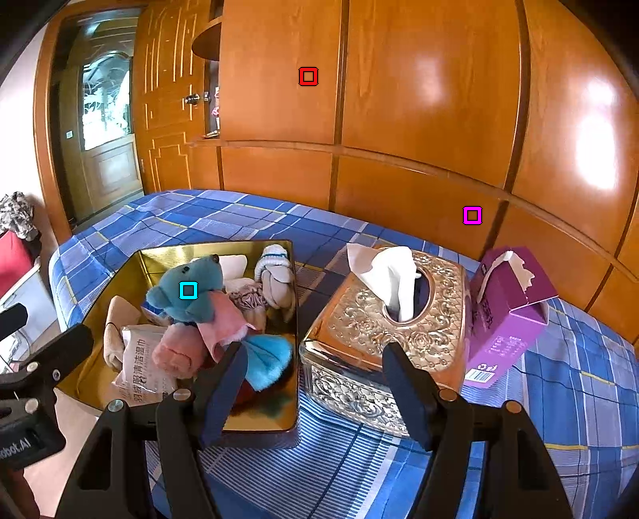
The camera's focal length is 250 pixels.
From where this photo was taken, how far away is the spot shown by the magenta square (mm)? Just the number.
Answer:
425
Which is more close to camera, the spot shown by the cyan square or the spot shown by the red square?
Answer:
spot shown by the cyan square
